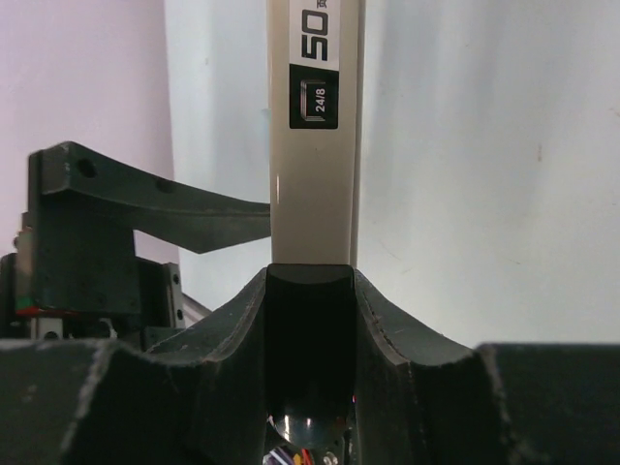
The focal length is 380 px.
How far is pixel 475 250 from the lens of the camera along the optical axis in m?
0.248

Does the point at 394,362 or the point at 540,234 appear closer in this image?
the point at 394,362

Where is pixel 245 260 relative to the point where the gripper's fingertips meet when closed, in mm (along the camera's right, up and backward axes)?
(-80, -12, -298)

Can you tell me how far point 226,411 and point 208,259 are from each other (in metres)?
0.460

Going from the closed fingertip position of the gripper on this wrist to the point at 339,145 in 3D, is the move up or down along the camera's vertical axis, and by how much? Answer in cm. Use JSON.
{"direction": "up", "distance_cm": 4.1}

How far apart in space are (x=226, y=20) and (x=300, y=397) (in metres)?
0.421

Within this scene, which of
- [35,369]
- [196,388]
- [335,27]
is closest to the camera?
[35,369]

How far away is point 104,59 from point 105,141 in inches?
4.24

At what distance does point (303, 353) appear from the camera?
0.345 feet

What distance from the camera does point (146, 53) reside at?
20.99 inches

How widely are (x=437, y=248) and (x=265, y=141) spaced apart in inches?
8.27

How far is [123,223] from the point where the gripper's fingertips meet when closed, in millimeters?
85

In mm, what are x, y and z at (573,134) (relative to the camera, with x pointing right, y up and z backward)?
(138, 54, -200)

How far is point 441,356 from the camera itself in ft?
0.223

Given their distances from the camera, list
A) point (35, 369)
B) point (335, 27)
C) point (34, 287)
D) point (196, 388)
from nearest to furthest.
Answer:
point (35, 369) < point (196, 388) < point (335, 27) < point (34, 287)

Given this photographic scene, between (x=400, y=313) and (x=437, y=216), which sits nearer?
(x=400, y=313)

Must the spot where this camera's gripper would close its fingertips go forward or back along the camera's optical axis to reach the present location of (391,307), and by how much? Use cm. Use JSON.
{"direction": "back", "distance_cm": 4.8}

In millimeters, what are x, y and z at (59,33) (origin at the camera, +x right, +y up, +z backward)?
(-314, 249, -462)

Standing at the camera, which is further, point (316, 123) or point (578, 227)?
point (578, 227)

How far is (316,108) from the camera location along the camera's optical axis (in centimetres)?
10.0

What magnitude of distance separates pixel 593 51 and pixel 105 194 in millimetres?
238

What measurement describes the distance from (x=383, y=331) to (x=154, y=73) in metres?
0.582

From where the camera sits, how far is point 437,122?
0.833 feet

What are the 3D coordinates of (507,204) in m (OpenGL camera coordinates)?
(0.117, 0.019, -0.230)

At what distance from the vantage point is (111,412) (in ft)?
0.125

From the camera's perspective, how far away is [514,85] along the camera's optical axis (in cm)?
21.7

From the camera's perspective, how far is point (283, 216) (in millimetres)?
105
